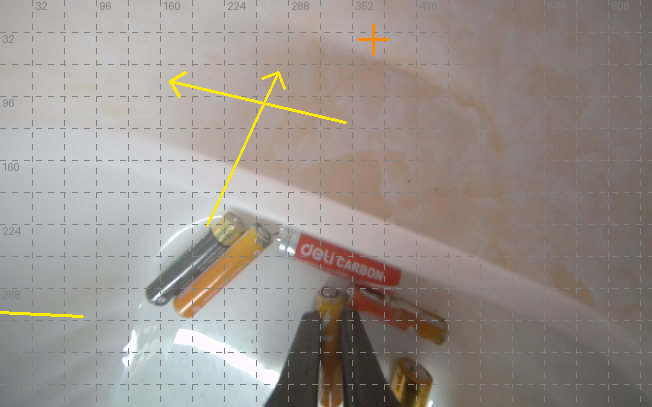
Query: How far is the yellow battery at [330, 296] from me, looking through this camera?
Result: Looks like 9.1 centimetres.
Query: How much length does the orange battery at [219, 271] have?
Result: Around 4.0 centimetres long.
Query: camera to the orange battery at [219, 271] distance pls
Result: 8.6 centimetres or so.
